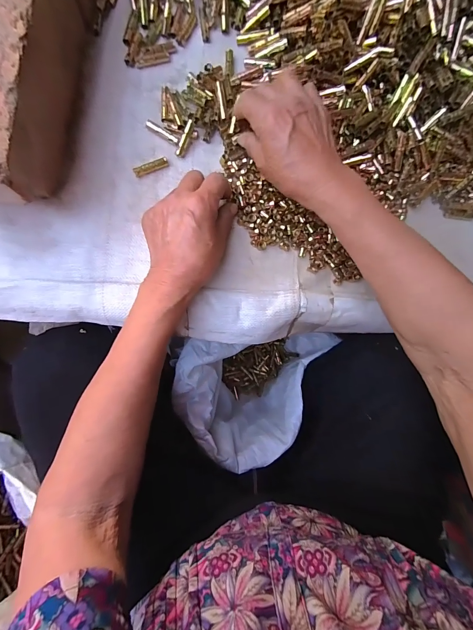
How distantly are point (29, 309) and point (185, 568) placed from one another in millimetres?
291

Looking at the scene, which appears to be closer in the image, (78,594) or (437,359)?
(78,594)

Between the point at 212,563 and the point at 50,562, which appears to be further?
the point at 212,563

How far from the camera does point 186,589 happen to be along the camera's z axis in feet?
0.777

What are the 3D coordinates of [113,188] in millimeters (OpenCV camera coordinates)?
(-136, -140, 324)

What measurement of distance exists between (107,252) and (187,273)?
103 millimetres

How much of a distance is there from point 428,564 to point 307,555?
0.303ft

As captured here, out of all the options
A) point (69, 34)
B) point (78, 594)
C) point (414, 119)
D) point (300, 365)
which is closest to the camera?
point (78, 594)

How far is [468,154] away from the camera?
36.1cm

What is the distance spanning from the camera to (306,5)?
1.095 feet

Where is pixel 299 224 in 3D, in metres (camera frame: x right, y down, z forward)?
(0.073, -0.105, 0.341)

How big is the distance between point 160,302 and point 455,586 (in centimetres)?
30.4

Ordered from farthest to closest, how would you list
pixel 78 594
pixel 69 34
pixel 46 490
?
1. pixel 69 34
2. pixel 46 490
3. pixel 78 594

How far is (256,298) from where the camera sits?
33.6 cm

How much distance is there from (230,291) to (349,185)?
0.512 ft

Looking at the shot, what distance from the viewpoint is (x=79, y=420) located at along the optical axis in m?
0.253

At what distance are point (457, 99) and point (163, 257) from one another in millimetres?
385

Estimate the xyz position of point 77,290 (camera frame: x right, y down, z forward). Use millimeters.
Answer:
(-165, -26, 306)

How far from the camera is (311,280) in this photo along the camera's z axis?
351mm

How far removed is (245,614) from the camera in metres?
0.203

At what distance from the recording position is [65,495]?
9.20 inches

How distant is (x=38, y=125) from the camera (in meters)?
0.254
